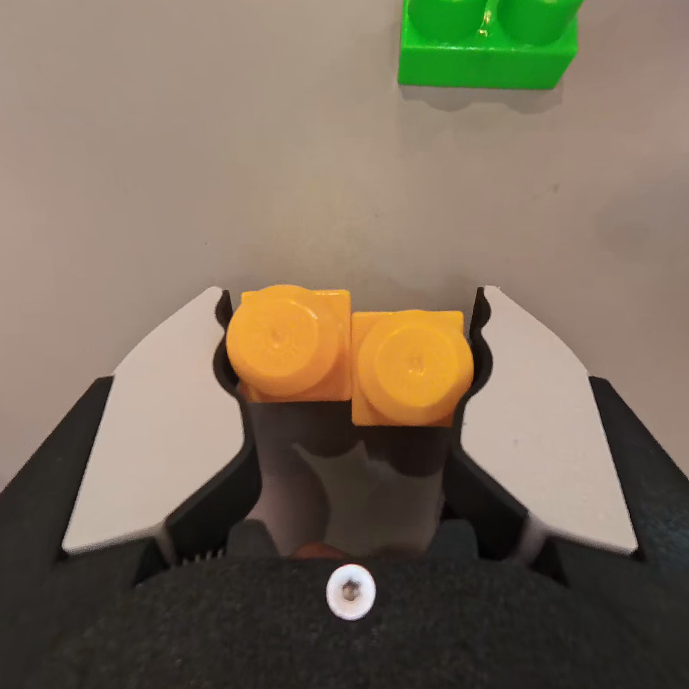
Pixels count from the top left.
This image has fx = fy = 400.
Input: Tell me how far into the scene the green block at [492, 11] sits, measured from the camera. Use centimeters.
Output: About 13.4 centimetres.
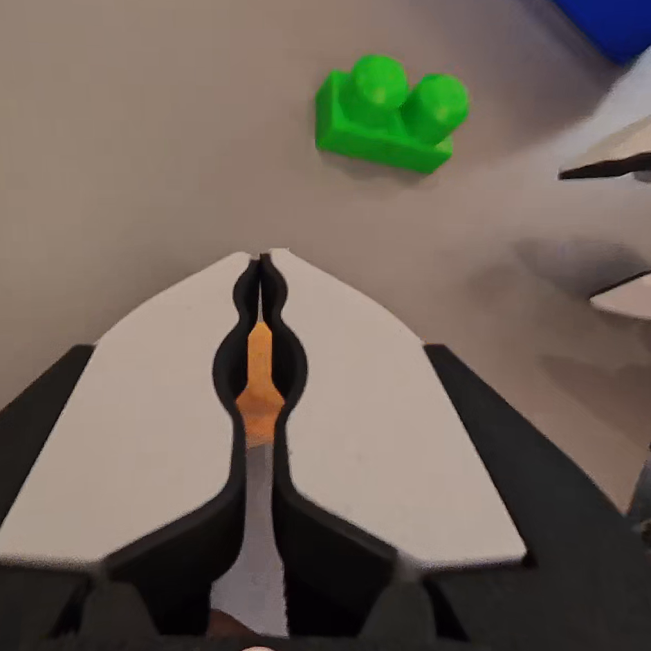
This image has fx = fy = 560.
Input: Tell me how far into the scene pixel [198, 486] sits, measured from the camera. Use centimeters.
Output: About 7.1 centimetres.
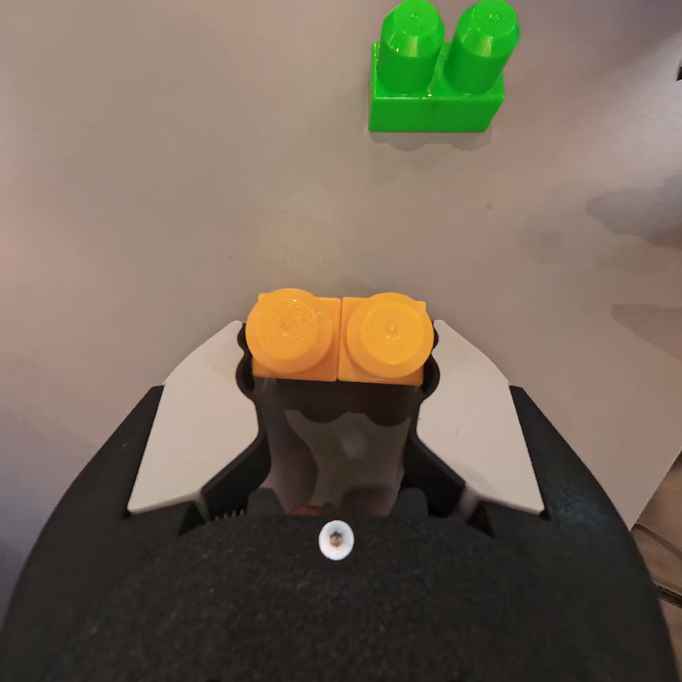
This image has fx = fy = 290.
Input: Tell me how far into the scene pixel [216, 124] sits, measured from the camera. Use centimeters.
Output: About 15.5 centimetres.
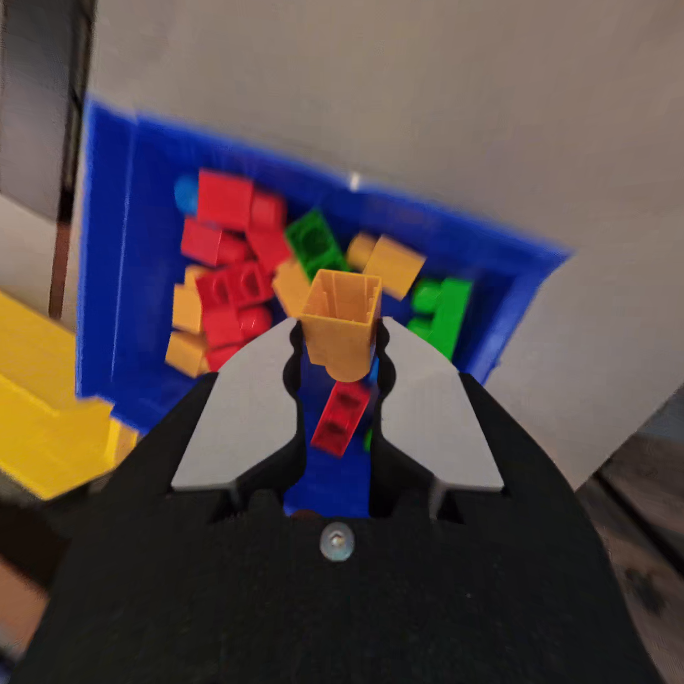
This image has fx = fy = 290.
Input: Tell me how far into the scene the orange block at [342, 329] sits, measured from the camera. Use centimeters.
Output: About 12.4 centimetres.
